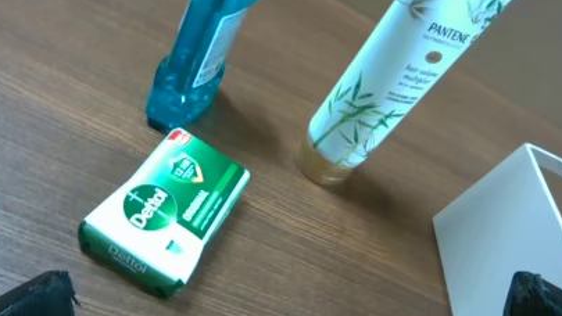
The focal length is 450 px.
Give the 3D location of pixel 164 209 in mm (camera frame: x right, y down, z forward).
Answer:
(-59, 26, 233)

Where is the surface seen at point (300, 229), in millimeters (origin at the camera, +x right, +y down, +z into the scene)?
(13, 47, 303)

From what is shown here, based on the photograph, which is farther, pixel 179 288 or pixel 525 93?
pixel 525 93

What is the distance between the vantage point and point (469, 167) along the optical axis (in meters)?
0.456

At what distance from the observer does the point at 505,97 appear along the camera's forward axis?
2.040ft

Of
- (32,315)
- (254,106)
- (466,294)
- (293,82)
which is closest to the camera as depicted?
(32,315)

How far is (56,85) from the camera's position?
28.8 centimetres

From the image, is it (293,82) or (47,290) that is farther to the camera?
(293,82)

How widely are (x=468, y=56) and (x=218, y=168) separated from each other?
46.0cm

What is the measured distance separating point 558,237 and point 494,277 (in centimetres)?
5.0

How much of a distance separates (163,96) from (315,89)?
0.172 meters

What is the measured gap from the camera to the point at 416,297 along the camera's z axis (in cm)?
31.0

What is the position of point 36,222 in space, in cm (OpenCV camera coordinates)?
(-12.2, 3.2, 22.9)

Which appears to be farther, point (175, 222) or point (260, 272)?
point (260, 272)

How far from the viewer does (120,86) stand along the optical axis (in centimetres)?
31.2

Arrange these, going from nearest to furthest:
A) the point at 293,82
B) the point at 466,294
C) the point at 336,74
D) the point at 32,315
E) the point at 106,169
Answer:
the point at 32,315, the point at 106,169, the point at 466,294, the point at 293,82, the point at 336,74

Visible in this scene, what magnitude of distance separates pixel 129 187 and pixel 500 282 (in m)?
0.227

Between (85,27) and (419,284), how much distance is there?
1.010 ft

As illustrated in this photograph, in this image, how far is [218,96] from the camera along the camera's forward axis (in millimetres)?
352

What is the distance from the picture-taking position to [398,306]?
29.7cm

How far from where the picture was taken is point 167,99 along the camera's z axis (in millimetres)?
288

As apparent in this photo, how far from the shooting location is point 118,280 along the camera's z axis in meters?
0.229

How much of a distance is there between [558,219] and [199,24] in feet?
0.762
